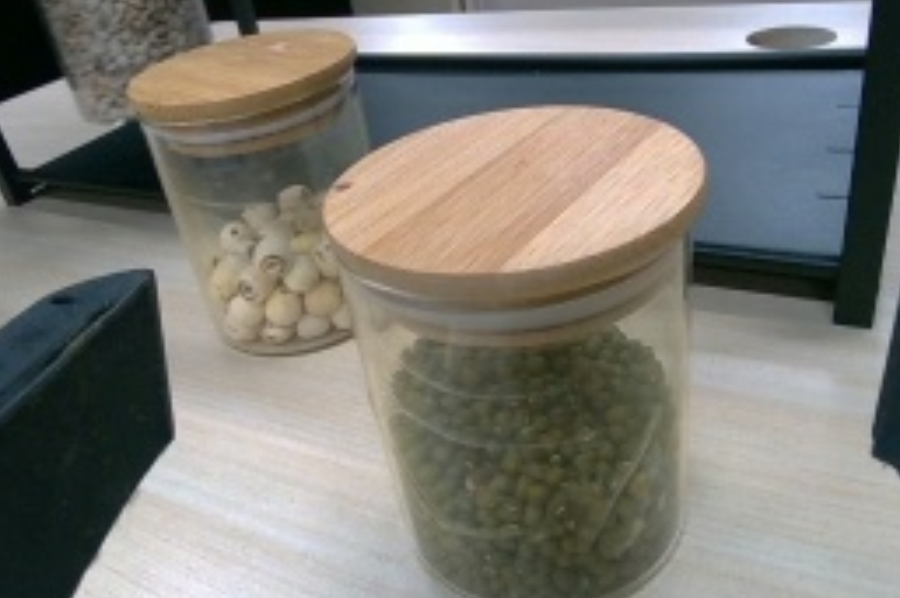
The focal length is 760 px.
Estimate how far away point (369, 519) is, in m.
0.181
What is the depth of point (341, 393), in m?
0.222
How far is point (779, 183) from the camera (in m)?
0.292
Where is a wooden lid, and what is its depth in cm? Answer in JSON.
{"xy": [516, 204], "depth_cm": 12.9}
